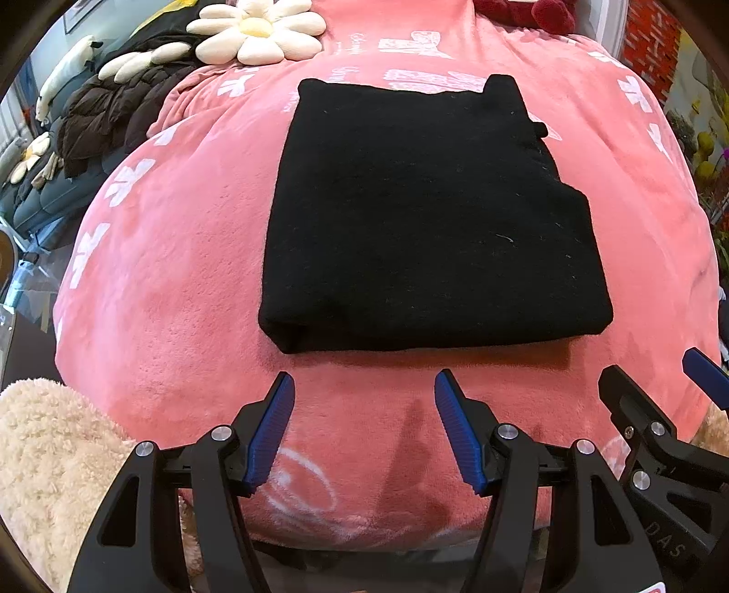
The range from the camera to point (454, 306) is 13.6 centimeters.
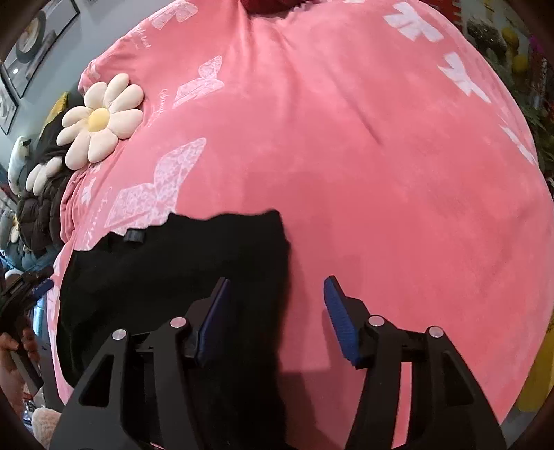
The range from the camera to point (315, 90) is 34.6 centimeters.
